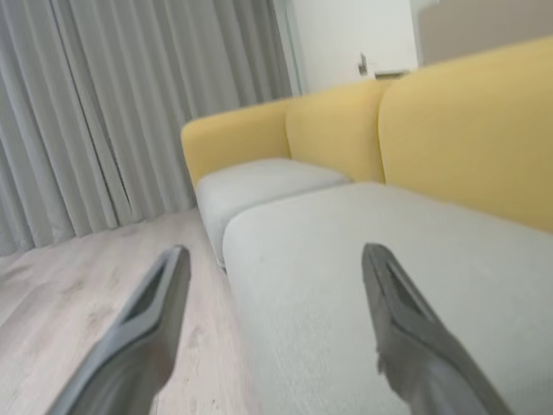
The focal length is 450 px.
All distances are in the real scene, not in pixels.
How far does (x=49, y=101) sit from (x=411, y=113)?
280.7 cm

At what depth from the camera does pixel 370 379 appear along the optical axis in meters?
0.489

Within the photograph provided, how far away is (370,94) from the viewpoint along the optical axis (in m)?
1.593

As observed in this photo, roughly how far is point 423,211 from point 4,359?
4.956 feet

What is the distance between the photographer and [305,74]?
3.126 meters

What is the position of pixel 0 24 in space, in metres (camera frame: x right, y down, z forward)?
(-1.910, -1.273, 3.042)

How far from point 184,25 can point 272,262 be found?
2.906 m

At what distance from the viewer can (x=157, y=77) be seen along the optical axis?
332.7 centimetres

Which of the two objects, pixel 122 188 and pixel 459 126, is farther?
pixel 122 188

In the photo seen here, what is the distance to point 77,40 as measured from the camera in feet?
10.394

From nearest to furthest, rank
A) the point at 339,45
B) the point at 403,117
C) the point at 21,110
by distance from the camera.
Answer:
the point at 403,117, the point at 339,45, the point at 21,110

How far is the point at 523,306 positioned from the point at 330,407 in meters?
0.276

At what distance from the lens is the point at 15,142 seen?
3.168m

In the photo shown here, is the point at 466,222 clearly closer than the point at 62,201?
Yes

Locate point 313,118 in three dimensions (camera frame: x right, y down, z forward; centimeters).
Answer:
(17.6, -42.3, 212.5)

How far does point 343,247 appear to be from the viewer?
0.871 meters

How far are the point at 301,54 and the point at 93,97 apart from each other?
1.531 meters

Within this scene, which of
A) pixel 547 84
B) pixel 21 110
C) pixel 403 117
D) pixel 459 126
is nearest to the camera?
pixel 547 84

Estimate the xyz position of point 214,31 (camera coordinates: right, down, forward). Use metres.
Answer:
(-0.466, -1.329, 3.376)

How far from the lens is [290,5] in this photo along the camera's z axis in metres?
3.076

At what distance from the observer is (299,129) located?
2.414 meters

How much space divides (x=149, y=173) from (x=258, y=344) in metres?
2.902

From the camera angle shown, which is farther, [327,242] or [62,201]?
[62,201]
